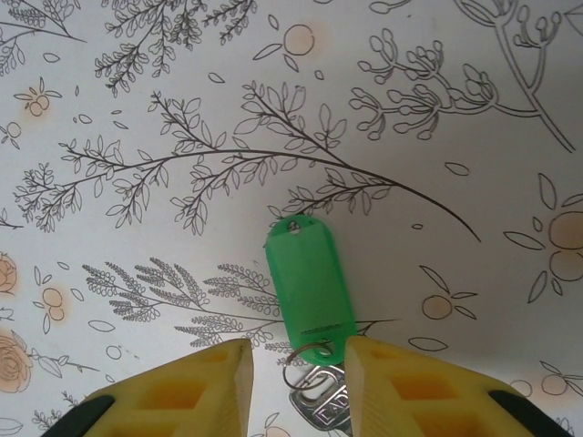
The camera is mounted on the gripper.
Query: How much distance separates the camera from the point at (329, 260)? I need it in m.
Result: Maybe 0.109 metres.
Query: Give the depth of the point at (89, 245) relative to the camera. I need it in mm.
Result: 129 millimetres, roughly.
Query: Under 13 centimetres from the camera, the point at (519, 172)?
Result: yes
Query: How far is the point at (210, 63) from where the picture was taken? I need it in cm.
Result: It's about 11.0 centimetres away.
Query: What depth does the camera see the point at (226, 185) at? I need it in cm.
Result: I'd say 11.5 centimetres.
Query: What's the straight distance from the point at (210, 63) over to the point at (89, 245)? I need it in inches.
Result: They're about 3.1 inches apart.
